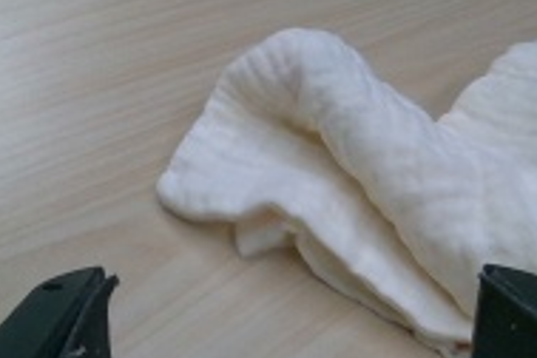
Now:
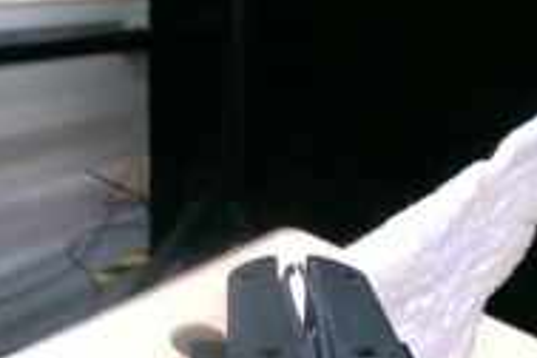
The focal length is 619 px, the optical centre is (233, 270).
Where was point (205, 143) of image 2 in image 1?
out of view
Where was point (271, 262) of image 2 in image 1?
moved
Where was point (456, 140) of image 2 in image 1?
out of view
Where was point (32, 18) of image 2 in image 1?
out of view
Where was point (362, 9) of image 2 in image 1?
out of view
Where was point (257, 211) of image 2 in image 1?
out of view
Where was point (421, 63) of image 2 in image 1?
out of view
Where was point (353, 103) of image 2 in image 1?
out of view
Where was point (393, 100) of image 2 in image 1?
out of view
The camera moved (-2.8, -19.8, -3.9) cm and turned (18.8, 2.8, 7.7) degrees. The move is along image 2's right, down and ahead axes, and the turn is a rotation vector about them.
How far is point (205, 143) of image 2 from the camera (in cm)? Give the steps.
Same point in image 1: out of view, so can't triangulate
Estimated depth: about 146.3 cm
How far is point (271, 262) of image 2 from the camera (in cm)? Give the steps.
Same point in image 1: it moved, so can't triangulate
Estimated depth: about 11.3 cm
